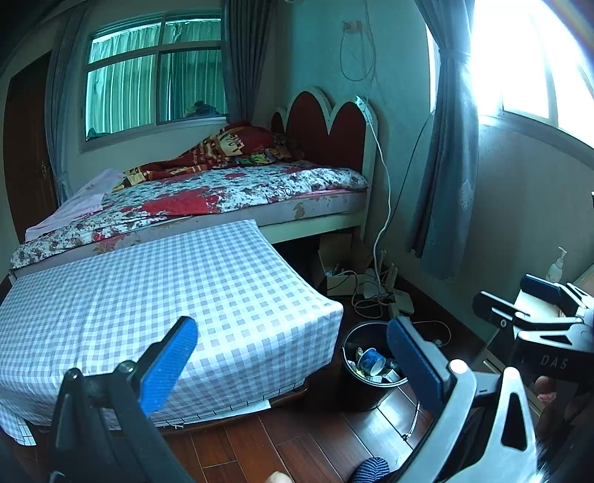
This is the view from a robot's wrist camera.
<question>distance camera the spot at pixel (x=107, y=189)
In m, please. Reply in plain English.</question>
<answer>The range from the camera to the spot at pixel (x=107, y=189) is 1.167 metres.</answer>
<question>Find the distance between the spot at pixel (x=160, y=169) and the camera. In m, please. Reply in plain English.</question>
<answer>The camera is separated from the spot at pixel (x=160, y=169) by 1.492 metres.</answer>
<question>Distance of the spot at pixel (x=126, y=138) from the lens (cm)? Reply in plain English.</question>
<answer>The camera sees the spot at pixel (x=126, y=138) at a depth of 153.3 centimetres.</answer>
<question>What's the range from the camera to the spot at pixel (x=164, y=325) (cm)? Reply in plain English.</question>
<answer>The camera is separated from the spot at pixel (x=164, y=325) by 38.4 centimetres.</answer>
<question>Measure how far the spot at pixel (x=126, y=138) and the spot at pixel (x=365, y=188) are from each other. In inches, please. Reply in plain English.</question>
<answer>The distance of the spot at pixel (x=126, y=138) from the spot at pixel (x=365, y=188) is about 84.0 inches.</answer>
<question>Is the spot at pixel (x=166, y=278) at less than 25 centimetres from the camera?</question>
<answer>No.</answer>
